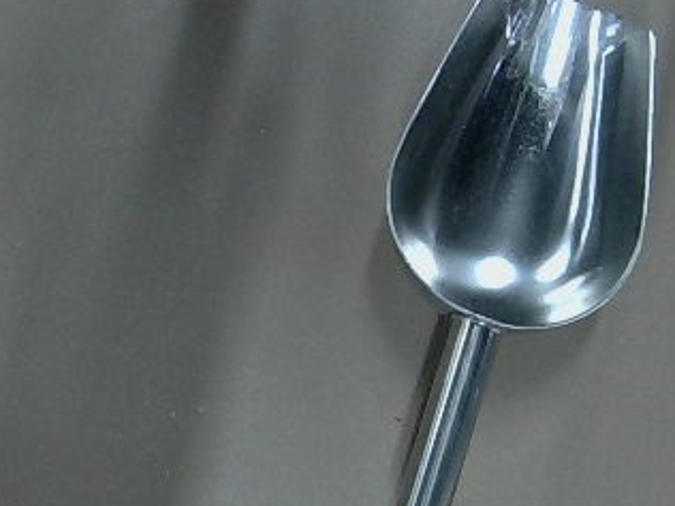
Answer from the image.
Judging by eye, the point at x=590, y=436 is 40.0 centimeters from the camera.
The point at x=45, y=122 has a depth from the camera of 40.5 centimeters.
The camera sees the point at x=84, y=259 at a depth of 40.1 centimeters.
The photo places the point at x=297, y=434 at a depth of 39.7 centimeters.
